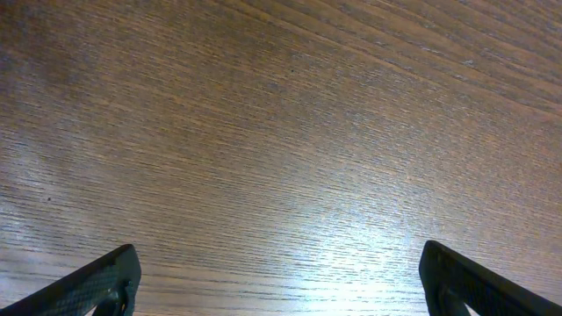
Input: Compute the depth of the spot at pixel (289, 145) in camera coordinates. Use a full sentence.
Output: The depth of the spot at pixel (289, 145) is 15.3 centimetres.
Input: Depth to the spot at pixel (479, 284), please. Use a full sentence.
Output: The spot at pixel (479, 284) is at a depth of 7.0 centimetres.
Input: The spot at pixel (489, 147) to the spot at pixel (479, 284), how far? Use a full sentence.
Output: Taking depth into account, the spot at pixel (489, 147) and the spot at pixel (479, 284) are 13.4 centimetres apart.
